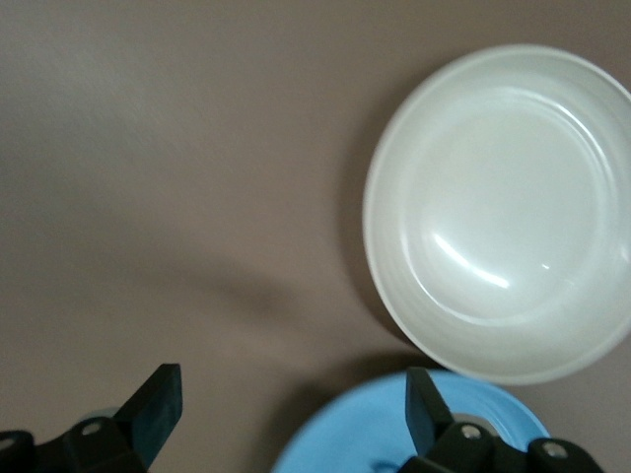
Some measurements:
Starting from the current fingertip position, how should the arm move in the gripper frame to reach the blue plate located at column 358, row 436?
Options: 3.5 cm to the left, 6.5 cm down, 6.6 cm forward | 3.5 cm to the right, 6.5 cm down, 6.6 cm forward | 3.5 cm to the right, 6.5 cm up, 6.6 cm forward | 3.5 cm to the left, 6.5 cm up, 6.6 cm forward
3.5 cm to the right, 6.5 cm down, 6.6 cm forward
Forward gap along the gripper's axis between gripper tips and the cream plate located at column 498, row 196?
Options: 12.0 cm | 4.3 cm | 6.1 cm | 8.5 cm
8.5 cm
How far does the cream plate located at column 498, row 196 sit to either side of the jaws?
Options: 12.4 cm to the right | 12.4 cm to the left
12.4 cm to the right
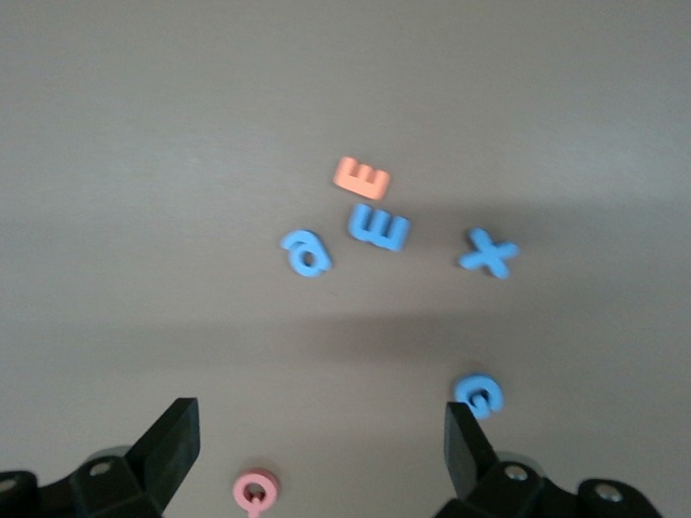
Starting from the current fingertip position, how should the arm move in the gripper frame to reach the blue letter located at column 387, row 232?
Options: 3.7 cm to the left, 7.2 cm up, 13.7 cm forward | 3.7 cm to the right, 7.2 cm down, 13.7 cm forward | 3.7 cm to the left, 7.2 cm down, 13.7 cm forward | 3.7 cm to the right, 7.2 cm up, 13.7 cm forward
3.7 cm to the right, 7.2 cm up, 13.7 cm forward
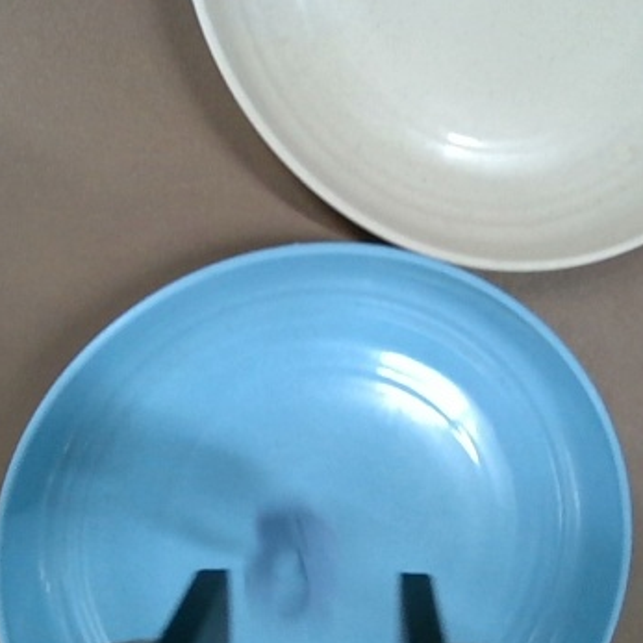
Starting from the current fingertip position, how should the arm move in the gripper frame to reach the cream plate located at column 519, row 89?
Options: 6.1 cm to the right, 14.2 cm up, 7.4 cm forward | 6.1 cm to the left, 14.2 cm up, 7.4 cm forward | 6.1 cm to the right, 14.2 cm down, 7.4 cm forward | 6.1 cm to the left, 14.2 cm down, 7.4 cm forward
6.1 cm to the right, 14.2 cm up, 7.4 cm forward
